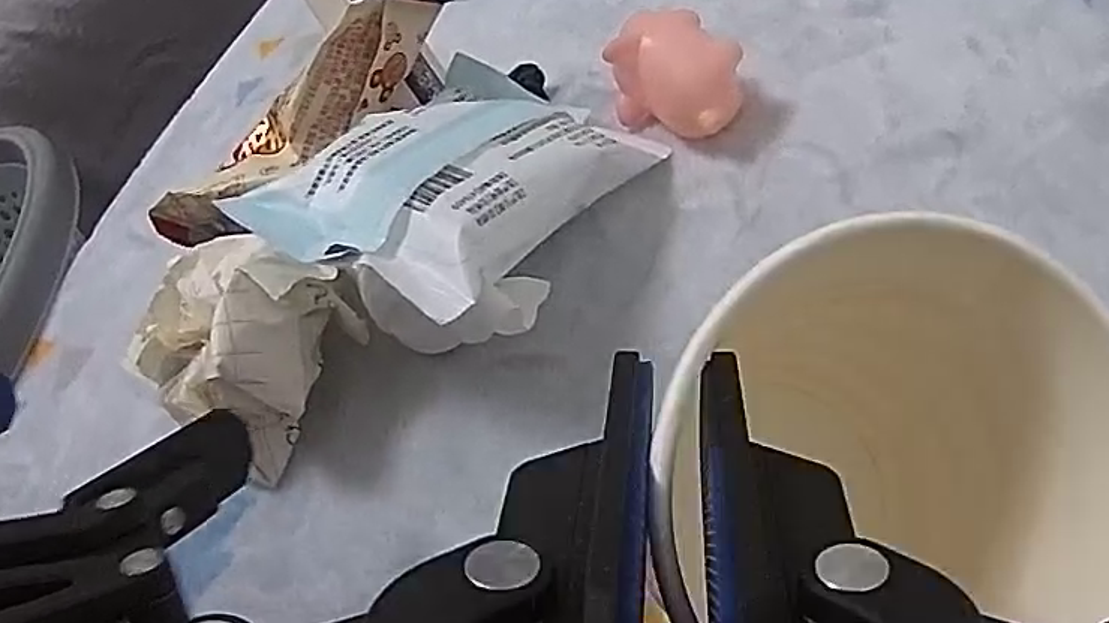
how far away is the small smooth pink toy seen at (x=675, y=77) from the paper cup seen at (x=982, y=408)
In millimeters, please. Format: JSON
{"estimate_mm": 157}
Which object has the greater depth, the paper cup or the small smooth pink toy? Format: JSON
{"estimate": "small smooth pink toy"}
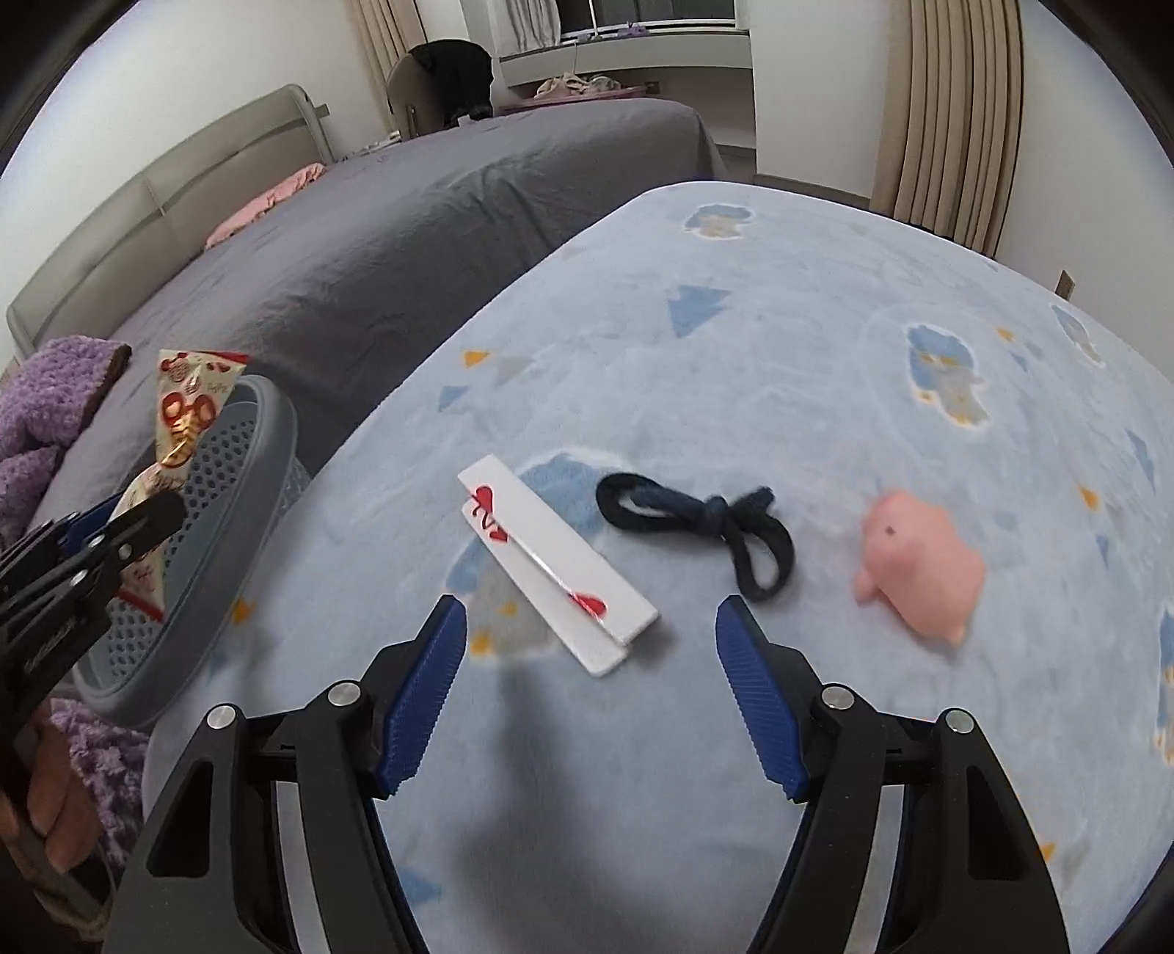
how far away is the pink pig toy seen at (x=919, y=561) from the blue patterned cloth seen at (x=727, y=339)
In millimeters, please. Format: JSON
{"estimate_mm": 146}
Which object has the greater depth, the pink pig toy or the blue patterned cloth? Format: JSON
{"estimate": "blue patterned cloth"}
